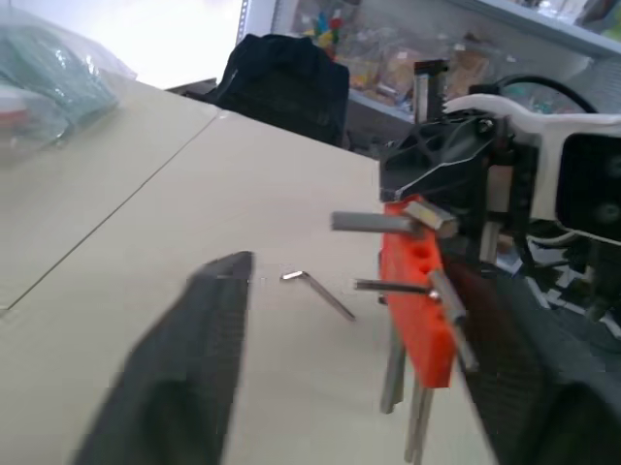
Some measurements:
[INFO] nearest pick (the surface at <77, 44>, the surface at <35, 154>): The surface at <35, 154>.
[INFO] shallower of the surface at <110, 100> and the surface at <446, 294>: The surface at <446, 294>.
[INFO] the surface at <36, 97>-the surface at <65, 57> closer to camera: The surface at <36, 97>.
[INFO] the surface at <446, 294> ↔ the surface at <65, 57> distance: 0.52 metres.
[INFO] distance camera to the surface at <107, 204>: 0.34 metres.
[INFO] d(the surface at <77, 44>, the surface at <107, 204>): 0.26 metres.
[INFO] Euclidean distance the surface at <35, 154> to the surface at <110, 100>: 0.15 metres.
